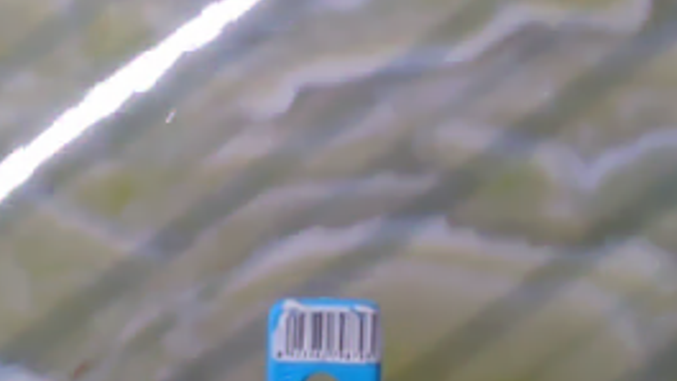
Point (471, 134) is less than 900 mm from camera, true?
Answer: yes
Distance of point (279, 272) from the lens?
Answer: 348 mm
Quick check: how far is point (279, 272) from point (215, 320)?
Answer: 24 mm
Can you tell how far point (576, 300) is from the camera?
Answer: 336 mm
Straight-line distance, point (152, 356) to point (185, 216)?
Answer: 44 mm
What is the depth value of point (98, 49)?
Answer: 373 mm
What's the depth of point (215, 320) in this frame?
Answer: 347 mm
